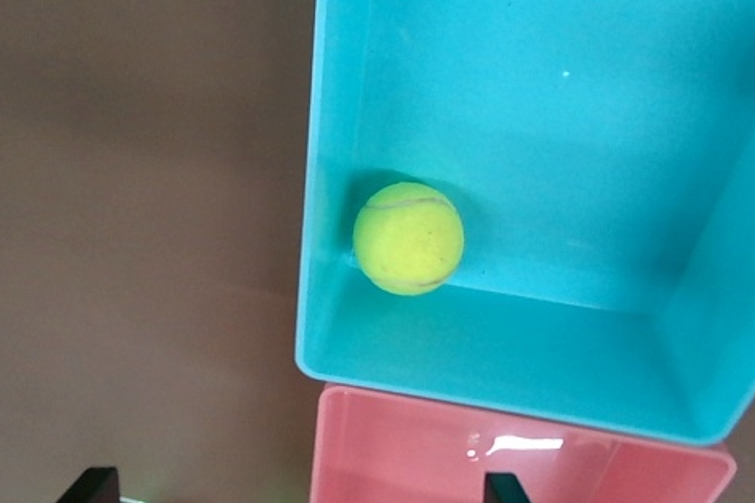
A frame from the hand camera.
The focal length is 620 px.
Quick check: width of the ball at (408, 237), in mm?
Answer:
The span of the ball at (408, 237) from edge to edge is 64 millimeters.
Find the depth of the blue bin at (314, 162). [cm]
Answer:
The blue bin at (314, 162) is at a depth of 28.1 centimeters.
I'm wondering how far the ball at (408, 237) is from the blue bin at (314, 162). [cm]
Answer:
The ball at (408, 237) lies at a distance from the blue bin at (314, 162) of about 8.5 centimeters.
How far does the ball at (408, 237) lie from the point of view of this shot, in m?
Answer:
Along the camera's viewing axis, the ball at (408, 237) is 0.343 meters out.
